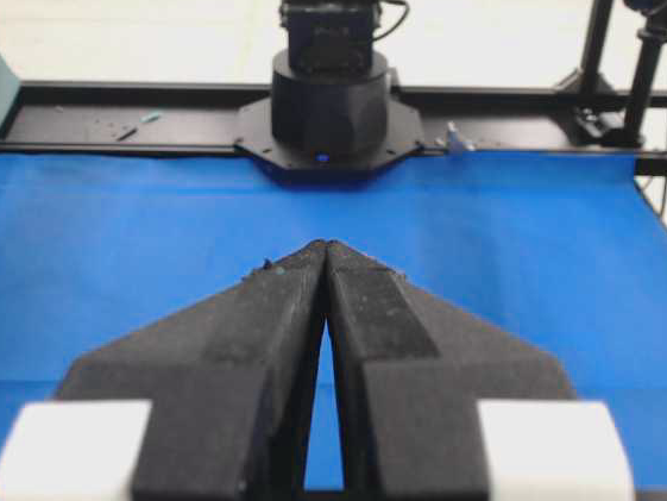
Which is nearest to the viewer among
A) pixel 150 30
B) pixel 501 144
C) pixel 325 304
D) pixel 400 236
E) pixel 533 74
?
pixel 325 304

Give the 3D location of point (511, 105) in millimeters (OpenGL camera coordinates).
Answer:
(218, 178, -927)

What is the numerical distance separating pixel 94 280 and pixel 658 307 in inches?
17.98

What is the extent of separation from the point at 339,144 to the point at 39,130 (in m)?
0.351

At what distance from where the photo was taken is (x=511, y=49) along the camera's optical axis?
287.7cm

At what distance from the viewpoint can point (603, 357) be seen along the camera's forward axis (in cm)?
56.0

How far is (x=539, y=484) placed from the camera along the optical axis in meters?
0.072

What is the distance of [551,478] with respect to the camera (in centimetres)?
7.2

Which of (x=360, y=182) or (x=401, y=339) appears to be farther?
(x=360, y=182)

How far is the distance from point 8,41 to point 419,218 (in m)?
2.640

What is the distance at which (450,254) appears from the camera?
26.17 inches

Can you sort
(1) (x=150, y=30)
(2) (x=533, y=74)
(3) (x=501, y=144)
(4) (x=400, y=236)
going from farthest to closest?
(1) (x=150, y=30), (2) (x=533, y=74), (3) (x=501, y=144), (4) (x=400, y=236)

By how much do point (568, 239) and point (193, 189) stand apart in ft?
1.175

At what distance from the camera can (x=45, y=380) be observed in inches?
20.58

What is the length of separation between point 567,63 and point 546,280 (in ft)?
7.711

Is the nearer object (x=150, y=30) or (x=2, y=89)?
(x=2, y=89)

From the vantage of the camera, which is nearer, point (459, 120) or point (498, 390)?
point (498, 390)

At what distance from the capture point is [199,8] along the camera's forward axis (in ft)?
10.519

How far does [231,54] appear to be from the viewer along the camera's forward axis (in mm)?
2784

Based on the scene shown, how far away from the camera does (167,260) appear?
2.123 feet

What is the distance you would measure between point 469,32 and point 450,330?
3080 mm

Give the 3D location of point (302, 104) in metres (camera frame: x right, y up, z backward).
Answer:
(-0.030, 0.144, -0.739)

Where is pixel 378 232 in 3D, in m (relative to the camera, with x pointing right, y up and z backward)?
(0.041, 0.016, -0.689)
